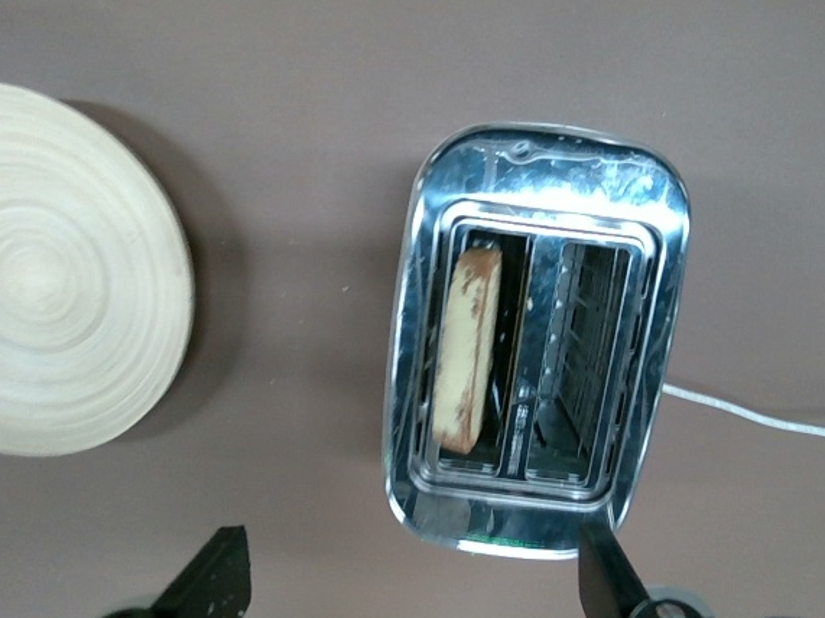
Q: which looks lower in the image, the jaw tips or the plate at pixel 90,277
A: the jaw tips
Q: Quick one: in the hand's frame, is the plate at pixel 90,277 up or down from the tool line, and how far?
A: 0.068m up
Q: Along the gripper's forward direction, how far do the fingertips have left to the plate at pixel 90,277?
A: 0.323m
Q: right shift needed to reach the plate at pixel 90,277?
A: nope
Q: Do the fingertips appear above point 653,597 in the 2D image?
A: yep
